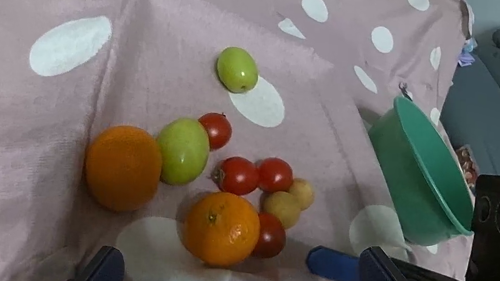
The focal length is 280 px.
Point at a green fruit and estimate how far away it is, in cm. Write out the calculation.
Pixel: (184, 139)
Edges: (180, 118), (187, 183)
Size in pixels = √((187 − 180)² + (183 − 118)²) = 65 px
Physical size ≈ 4.1 cm
Depth = focal length × physical size / size in pixels = 280 × 4.1 / 65 = 17.7 cm
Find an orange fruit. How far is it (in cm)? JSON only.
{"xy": [123, 164], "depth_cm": 13.2}
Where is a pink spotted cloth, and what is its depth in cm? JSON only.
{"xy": [79, 2], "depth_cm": 19.7}
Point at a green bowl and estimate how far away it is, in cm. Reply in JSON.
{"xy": [426, 182], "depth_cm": 23.5}
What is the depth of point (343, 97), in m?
0.331
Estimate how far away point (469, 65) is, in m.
0.717
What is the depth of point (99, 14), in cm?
19.0
